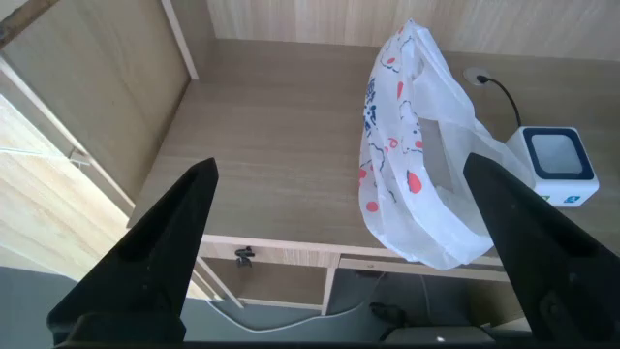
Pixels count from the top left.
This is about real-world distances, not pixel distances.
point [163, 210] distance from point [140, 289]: 25 mm
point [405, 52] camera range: 438 mm
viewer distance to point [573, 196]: 448 mm
